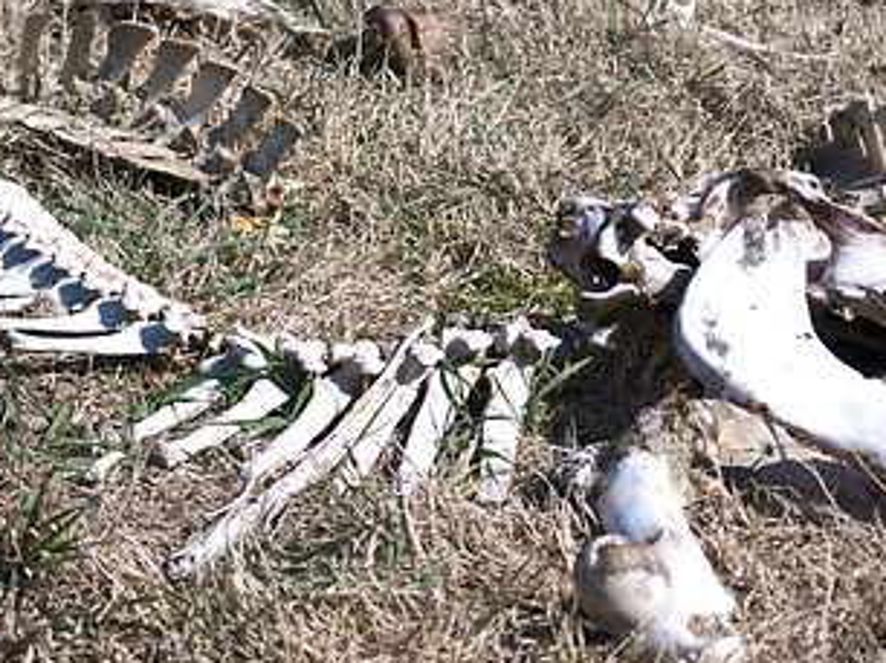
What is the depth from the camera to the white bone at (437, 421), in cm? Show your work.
Edge pixels: (465, 363), (398, 493)
True size across the view ≈ 27.7 cm
Size in pixels = sqrt((465 - 398)^2 + (493 - 363)^2) = 146 px
Focal length ≈ 1430 px
Depth = focal length * true size / size in pixels = 1430 * 27.7 / 146 = 271.3 cm
